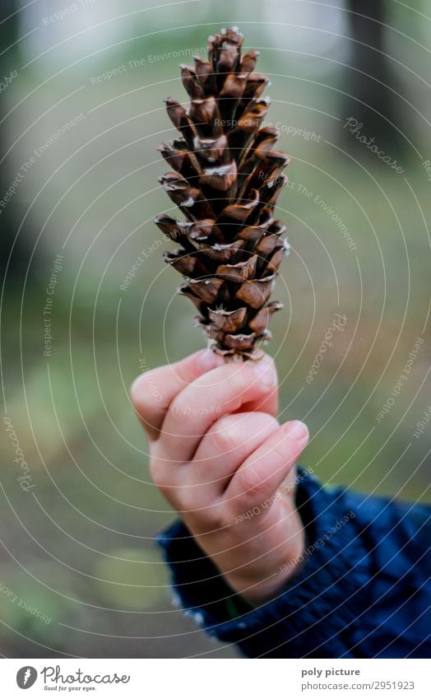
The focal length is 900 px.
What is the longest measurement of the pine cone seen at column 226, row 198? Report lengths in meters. around 0.110 meters
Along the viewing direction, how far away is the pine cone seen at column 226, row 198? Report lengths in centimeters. around 30.5 centimeters
